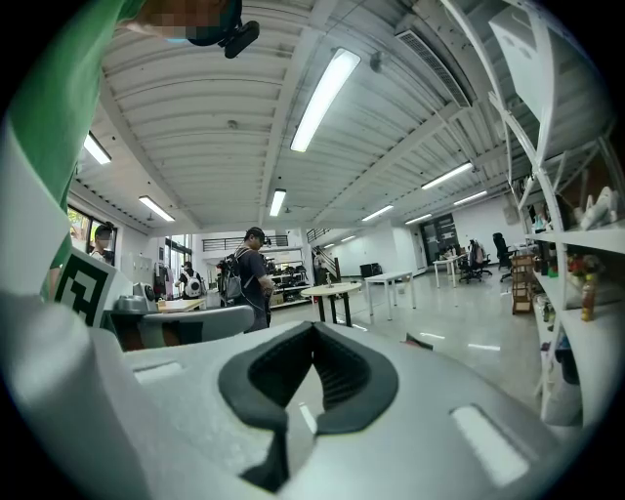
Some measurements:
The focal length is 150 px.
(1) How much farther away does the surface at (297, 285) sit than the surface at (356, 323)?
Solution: roughly 2.07 meters
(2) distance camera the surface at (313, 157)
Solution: roughly 2.23 meters
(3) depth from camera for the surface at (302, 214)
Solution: roughly 4.68 meters
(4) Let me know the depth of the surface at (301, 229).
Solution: roughly 5.08 meters
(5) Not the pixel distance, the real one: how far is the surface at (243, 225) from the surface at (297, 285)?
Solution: roughly 2.61 meters
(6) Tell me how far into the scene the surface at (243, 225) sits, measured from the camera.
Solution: roughly 4.51 meters
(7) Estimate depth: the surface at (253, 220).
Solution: roughly 4.53 meters
